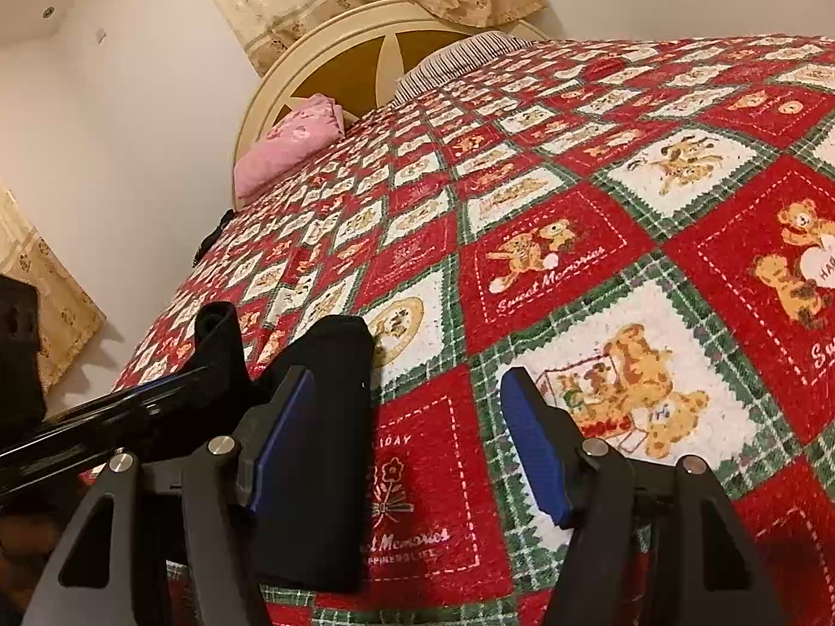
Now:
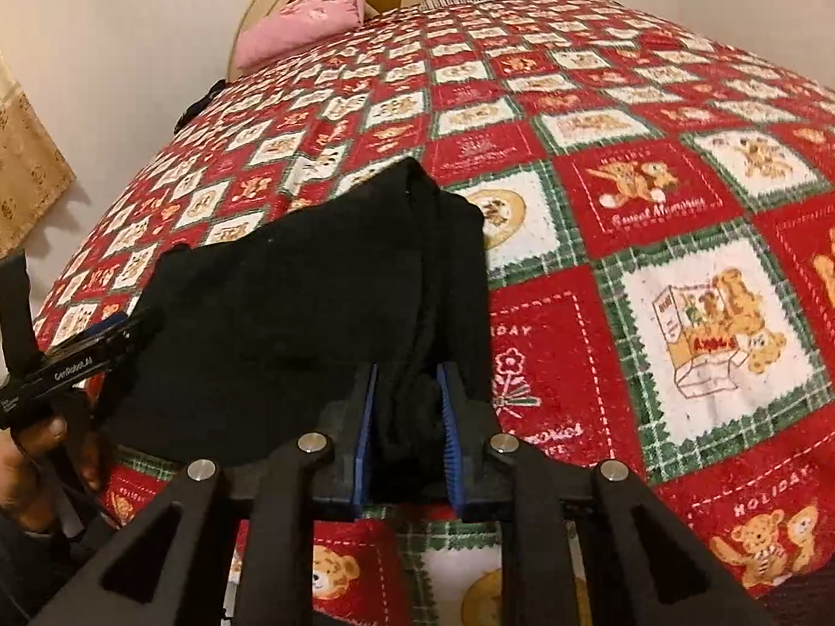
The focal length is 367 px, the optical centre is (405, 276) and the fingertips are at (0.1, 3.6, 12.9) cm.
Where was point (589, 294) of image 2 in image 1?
[464, 395]
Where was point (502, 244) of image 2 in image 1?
[398, 355]
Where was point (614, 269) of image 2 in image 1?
[491, 363]
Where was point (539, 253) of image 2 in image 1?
[425, 359]
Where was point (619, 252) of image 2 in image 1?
[498, 342]
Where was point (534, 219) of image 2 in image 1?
[427, 324]
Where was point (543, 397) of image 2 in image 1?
[416, 504]
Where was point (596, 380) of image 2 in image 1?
[464, 485]
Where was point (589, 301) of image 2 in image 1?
[463, 403]
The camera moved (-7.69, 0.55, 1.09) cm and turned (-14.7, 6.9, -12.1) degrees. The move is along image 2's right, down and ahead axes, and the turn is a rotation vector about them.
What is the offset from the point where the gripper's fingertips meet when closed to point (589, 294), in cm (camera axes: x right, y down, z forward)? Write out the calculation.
Same point in image 1: (464, 395)
Lens distortion: too large to triangulate
Depth ≈ 13.9 cm
Right of the camera ≈ 7.7 cm
Down from the camera ≈ 0.7 cm
Offset = (right, down, depth) - fingertips = (7.7, 0.7, 13.9) - (0.1, 3.6, 12.9) = (7.6, -2.9, 1.0) cm
Is that point where the fingertips would close? no
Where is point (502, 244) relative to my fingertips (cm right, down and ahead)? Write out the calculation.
Same point in image 1: (398, 355)
Lens distortion: small
With the camera's turn undone = (398, 355) rotated by (14.7, -6.9, 12.1) degrees = (348, 253)
Disparity in x = 348 - 502 = -154 px
Pixels from centre = 348 - 405 = -57 px
Depth = (focal length * move right - pixels from centre * move ahead) / disparity = (367 * (-7.69) - (-57) * 1.09) / (-154) = (-2822.23 - (-62.13)) / (-154) = -2760.1 / (-154) = 17.9 cm
Right of the camera ≈ 4.9 cm
Down from the camera ≈ -1.6 cm
Offset = (right, down, depth) - fingertips = (4.9, -1.6, 17.9) - (0.1, 3.6, 12.9) = (4.8, -5.2, 5.0) cm
Is that point where the fingertips would close? no
